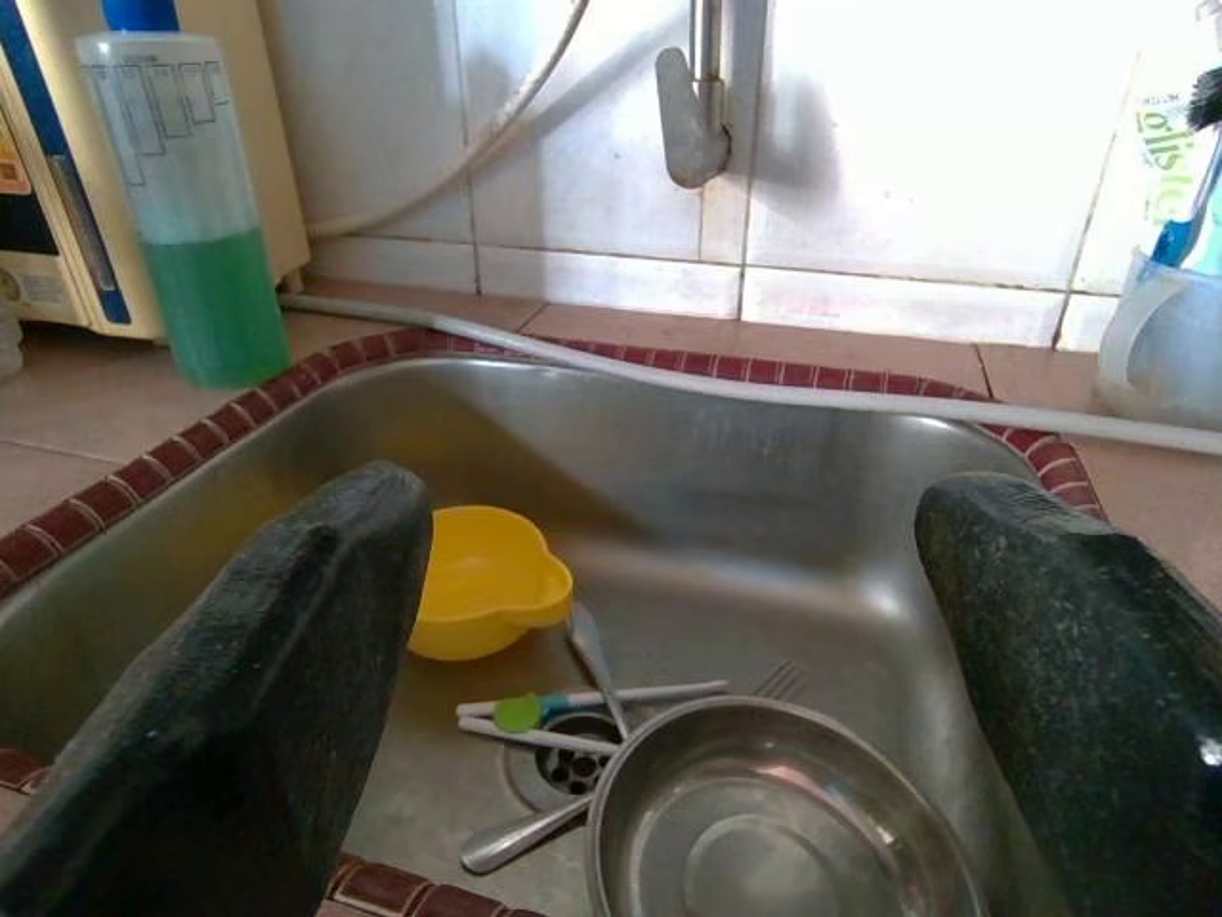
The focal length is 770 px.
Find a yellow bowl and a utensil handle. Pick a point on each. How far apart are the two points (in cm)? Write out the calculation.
Yellow bowl: pixel (493, 583), depth: about 46.9 cm
Utensil handle: pixel (489, 849), depth: about 35.8 cm
Difference across the image: about 10.6 cm
Depth difference = 46.9 - 35.8 = 11.1 cm
Straight-line distance = sqrt(difference across the image^2 + depth difference^2) = sqrt(10.6^2 + 11.1^2) = 15.3 cm
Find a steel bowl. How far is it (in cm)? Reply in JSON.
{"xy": [739, 807], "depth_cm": 35.5}
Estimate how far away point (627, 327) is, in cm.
50.9
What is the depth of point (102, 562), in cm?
32.1
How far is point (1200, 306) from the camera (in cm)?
33.7
